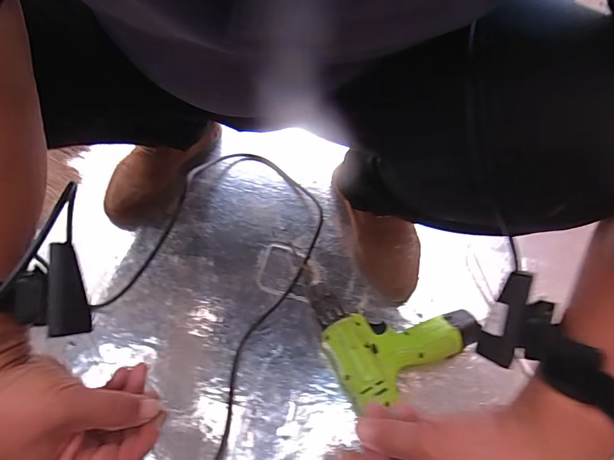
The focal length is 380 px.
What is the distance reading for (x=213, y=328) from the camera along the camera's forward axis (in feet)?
1.71

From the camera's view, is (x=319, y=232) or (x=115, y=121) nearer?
(x=319, y=232)

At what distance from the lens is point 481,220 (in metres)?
0.28

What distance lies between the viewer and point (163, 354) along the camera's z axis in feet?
1.64

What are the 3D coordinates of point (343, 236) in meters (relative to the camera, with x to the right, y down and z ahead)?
(0.061, 0.010, 0.634)

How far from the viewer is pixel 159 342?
0.51 m

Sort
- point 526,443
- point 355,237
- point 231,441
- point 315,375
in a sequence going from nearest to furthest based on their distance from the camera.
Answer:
point 526,443 → point 231,441 → point 315,375 → point 355,237

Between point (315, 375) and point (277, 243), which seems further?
point (277, 243)

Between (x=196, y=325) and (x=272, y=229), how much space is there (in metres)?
0.18

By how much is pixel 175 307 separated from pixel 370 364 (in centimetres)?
27.7

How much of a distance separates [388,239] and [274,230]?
179 mm

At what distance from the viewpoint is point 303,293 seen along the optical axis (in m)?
0.56

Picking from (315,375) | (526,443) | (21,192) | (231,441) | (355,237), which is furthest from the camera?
(355,237)

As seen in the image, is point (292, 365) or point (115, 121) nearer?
point (292, 365)

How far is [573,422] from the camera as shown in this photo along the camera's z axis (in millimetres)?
225

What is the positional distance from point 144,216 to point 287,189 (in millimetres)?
235

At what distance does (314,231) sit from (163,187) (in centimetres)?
25.1

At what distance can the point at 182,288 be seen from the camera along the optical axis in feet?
1.81

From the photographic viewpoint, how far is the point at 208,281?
0.56 m

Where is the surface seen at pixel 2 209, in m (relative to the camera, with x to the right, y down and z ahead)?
(-0.216, -0.015, 0.270)

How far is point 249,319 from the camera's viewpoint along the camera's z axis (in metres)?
0.53

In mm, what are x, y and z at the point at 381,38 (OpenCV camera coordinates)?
(46, -118, 235)

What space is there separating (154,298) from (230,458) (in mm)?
230
